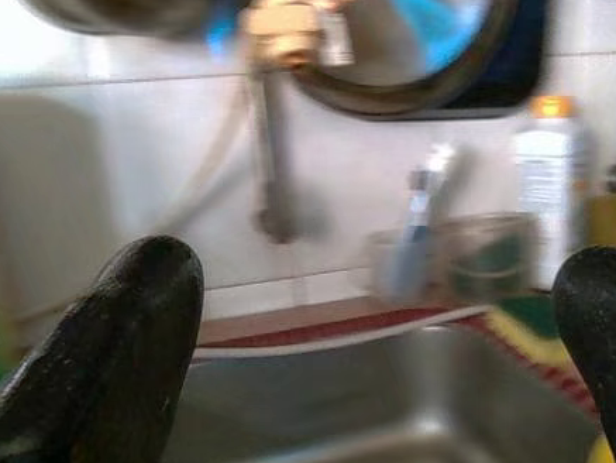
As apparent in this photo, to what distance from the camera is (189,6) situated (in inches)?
20.07

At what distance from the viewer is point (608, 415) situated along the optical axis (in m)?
0.084

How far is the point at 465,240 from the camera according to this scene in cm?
60.5

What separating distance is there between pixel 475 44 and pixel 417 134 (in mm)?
125

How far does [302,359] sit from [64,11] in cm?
40.6

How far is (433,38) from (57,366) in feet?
1.865

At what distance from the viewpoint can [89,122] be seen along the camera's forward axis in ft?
1.946

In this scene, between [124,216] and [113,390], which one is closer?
[113,390]

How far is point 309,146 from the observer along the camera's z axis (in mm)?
647

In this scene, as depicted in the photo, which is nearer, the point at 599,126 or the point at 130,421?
the point at 130,421

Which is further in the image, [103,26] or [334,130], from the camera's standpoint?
[334,130]

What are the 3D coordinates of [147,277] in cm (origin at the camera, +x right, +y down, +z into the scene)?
(-2.3, 0.7, 8.5)

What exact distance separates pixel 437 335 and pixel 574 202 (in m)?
0.219

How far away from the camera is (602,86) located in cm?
71.8

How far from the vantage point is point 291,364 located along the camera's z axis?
599mm

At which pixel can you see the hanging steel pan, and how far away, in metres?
(427, 7), 0.561 metres

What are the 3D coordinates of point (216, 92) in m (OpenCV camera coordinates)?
(-0.098, -0.149, 0.614)

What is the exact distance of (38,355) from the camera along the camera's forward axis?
0.222 feet
